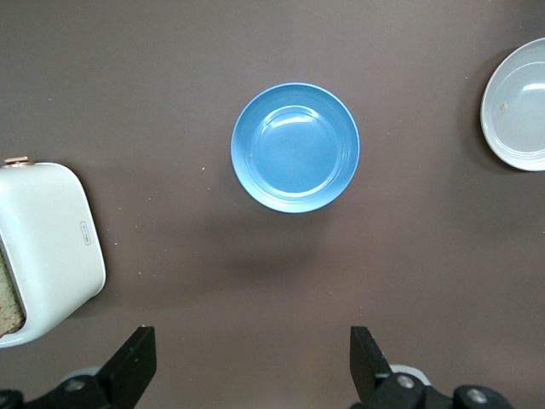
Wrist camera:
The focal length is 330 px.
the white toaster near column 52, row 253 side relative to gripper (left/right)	left
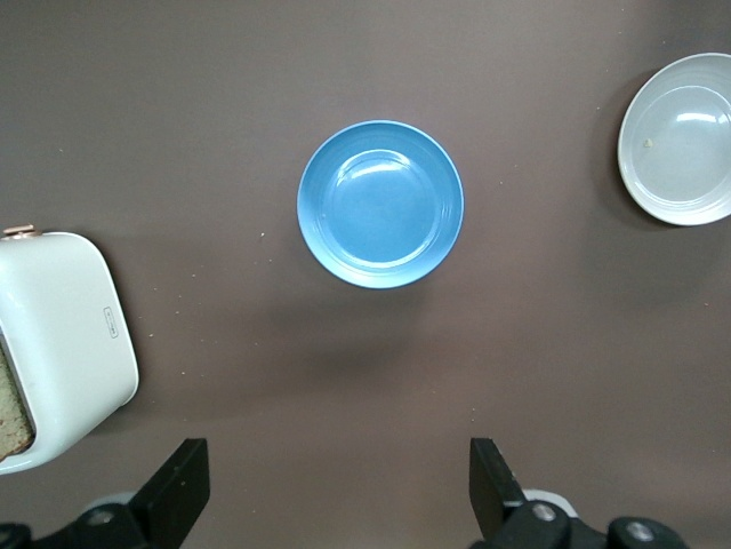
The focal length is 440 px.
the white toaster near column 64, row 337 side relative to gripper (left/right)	left
